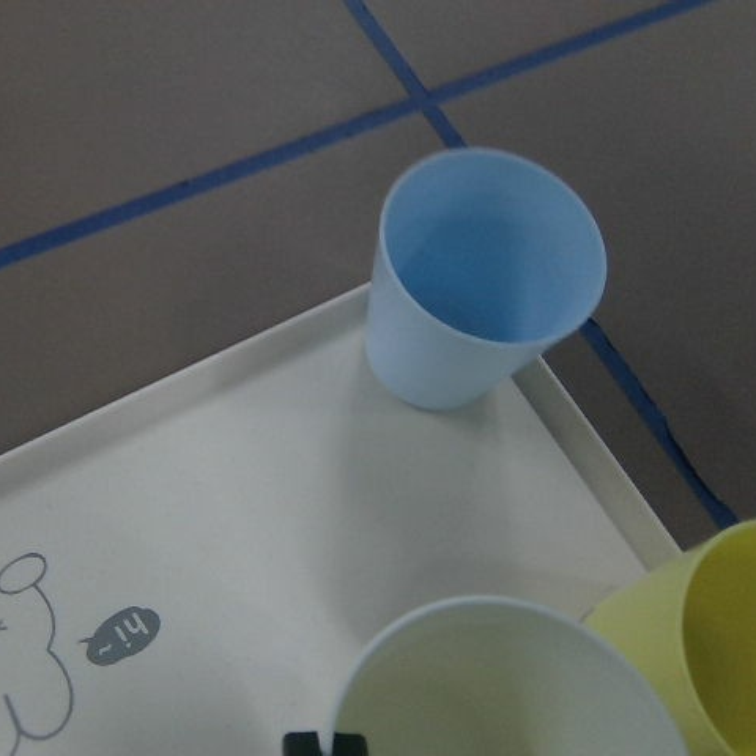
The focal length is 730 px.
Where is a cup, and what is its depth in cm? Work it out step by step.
Pixel: (490, 251)
Edge pixels: (367, 334), (574, 193)
Span in the image = sqrt((574 - 367)^2 + (334 - 193)^2) = 250 px
Actual span ≈ 9.0 cm
Distance from the camera = focal length * actual span / span in the image = 730 * 9.0 / 250 = 26.3 cm
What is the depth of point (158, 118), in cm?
36.2
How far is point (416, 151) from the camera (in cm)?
36.6
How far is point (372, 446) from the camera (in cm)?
30.3
